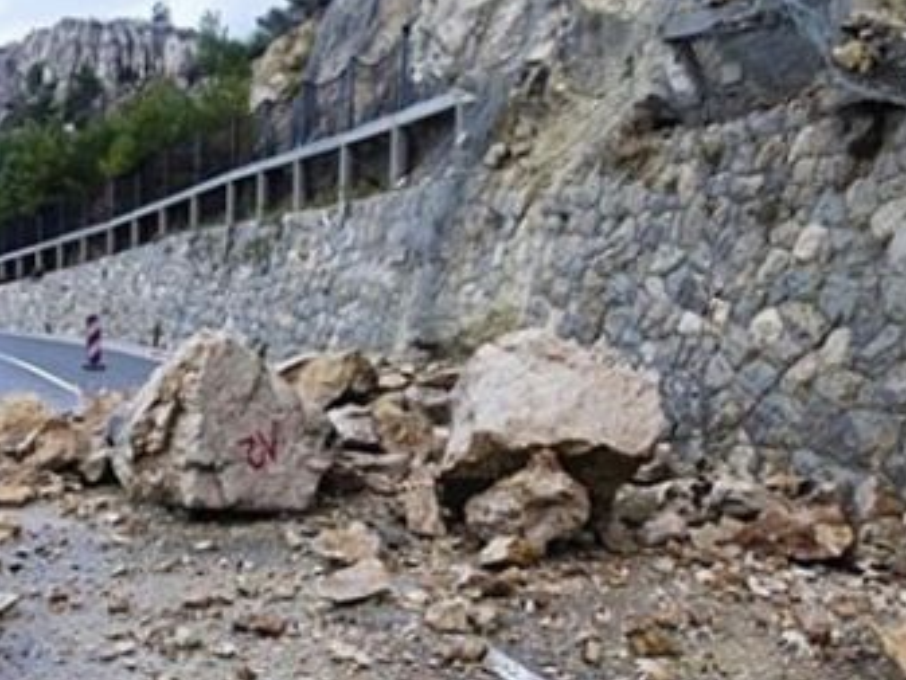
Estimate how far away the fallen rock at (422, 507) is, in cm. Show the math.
Endpoints: (414, 471), (430, 538)
Real span ≈ 36.6 cm
Span in the image = √((430 − 414)² + (538 − 471)²) = 69 px
Focal length ≈ 1060 px
Depth = focal length × real span ÷ span in the image = 1060 × 36.6 ÷ 69 = 562.3 cm
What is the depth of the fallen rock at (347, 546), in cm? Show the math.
Endpoints: (313, 550), (379, 538)
Real span ≈ 33.0 cm
Span in the image = √((379 − 313)² + (550 − 538)²) = 67 px
Depth = focal length × real span ÷ span in the image = 1060 × 33.0 ÷ 67 = 522.1 cm
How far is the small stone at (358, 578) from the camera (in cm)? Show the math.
Endpoints: (320, 597), (387, 569)
Real span ≈ 31.7 cm
Span in the image = √((387 − 320)² + (597 − 569)²) = 73 px
Depth = focal length × real span ÷ span in the image = 1060 × 31.7 ÷ 73 = 460.3 cm
